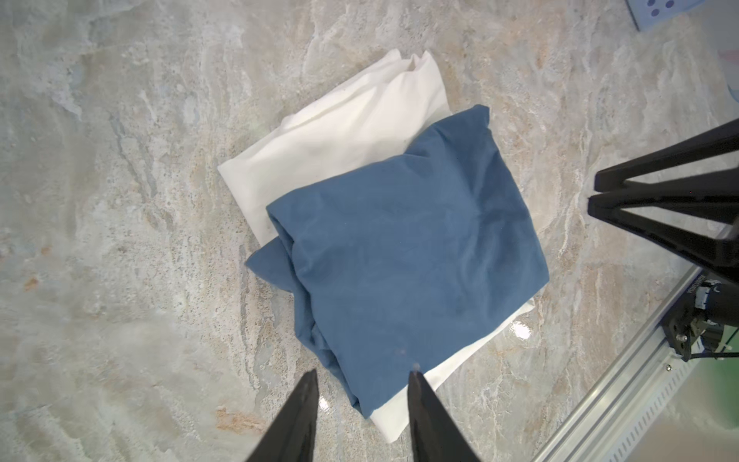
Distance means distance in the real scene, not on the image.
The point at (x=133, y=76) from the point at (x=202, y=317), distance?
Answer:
Approximately 200 millimetres.
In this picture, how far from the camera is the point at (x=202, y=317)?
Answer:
Approximately 233 millimetres.
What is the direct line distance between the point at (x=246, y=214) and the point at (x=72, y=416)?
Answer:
Approximately 200 millimetres.
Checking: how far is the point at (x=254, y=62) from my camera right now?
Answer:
Approximately 239 millimetres.
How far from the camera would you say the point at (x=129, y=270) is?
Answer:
Approximately 214 millimetres.
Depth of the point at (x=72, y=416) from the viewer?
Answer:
Approximately 205 millimetres.
